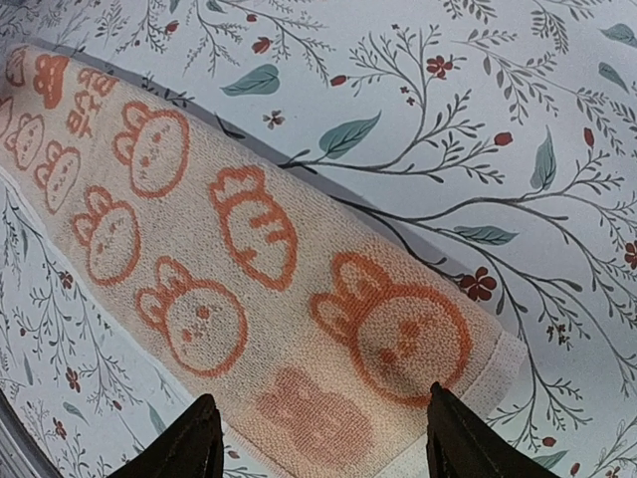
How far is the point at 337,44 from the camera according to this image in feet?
0.519

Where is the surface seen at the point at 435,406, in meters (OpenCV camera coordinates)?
(0.034, 0.050, 0.087)

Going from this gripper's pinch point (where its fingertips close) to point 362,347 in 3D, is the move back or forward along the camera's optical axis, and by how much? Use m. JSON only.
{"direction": "forward", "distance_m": 0.041}

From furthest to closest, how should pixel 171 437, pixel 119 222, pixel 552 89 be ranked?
pixel 119 222
pixel 552 89
pixel 171 437

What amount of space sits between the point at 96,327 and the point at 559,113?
29.4 centimetres

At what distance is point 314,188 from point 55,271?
0.201m

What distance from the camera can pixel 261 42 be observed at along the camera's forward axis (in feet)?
0.551

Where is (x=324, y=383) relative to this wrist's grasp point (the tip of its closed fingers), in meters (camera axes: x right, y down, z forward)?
(0.001, 0.014, 0.050)

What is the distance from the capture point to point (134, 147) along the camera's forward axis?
0.168 meters

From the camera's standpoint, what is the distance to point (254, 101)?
166 millimetres

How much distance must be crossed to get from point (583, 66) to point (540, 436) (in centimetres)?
19.4

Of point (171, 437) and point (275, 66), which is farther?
point (275, 66)

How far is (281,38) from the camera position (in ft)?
0.543

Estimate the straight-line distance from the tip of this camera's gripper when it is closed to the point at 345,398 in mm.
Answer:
51

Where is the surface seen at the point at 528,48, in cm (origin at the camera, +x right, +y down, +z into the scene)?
(10.9, -9.9, 13.6)

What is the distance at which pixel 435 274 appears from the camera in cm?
13.1

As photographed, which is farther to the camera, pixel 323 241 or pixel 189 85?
pixel 189 85

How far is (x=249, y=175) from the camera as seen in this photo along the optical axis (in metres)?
0.148

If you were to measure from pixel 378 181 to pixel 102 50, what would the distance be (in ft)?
0.778

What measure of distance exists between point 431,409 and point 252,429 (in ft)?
0.328

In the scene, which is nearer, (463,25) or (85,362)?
(463,25)

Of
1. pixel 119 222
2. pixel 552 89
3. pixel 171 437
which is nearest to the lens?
pixel 171 437

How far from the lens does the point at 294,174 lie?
0.158m

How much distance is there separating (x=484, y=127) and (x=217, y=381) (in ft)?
0.580

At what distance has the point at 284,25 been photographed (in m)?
0.166

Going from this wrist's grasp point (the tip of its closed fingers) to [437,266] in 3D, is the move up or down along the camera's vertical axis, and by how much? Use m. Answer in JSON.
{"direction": "up", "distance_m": 0.039}

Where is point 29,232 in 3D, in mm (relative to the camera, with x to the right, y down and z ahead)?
(-235, -4, 205)
